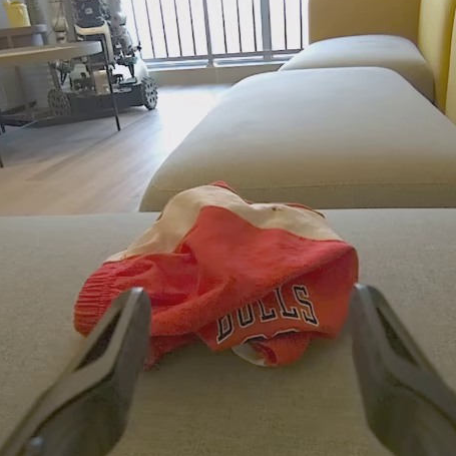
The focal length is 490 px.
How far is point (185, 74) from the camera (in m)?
4.130
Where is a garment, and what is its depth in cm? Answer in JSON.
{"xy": [246, 271], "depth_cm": 26.9}
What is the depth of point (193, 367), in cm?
30.6
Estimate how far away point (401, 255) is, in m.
0.406
